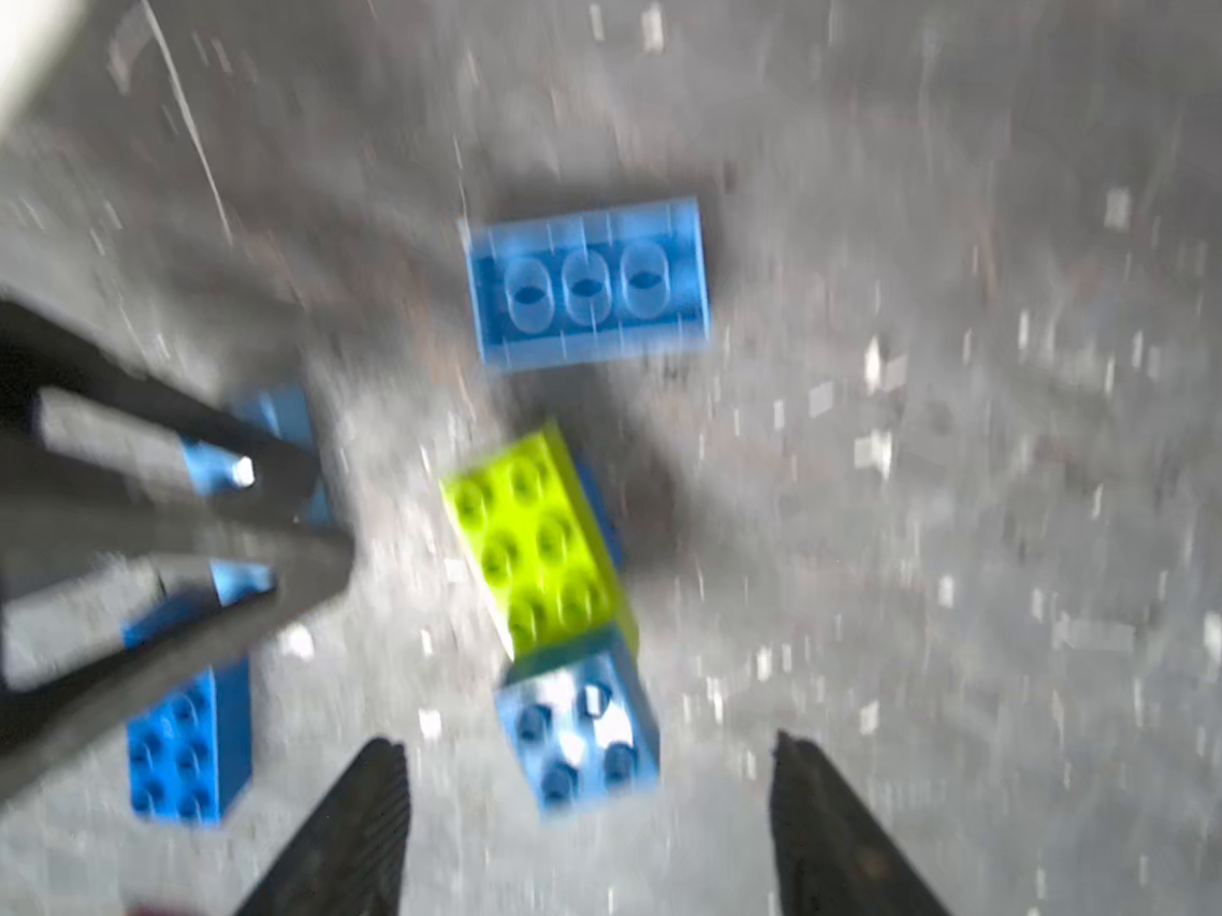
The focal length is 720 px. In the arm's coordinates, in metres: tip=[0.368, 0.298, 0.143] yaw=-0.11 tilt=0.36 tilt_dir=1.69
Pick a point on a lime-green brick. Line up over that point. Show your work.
Lime-green brick: at (524, 515)
Spot straight below the gripper: (640, 483)
Error right in the picture ≈ -0.030 m
Error up in the picture ≈ 0.001 m
Picture right, in the arm's axes = (cos(yaw), sin(yaw)) = (cos(-0.11), sin(-0.11)) = (0.994, -0.110)
Picture up, in the arm's axes = (-sin(yaw), cos(yaw)) = (0.110, 0.994)
Move = error right × picture right + error up × picture up = -0.030 × (0.994, -0.110) + 0.001 × (0.110, 0.994) = (-0.030, 0.004) m
Target = tip + move = (0.368, 0.298) + (-0.030, 0.004) = (0.338, 0.302) m
Length of the move = √((-0.030)² + 0.004²) = 0.030 m
Lined up already (within 0.02 m)? 0.030 ≥ 0.02, so no
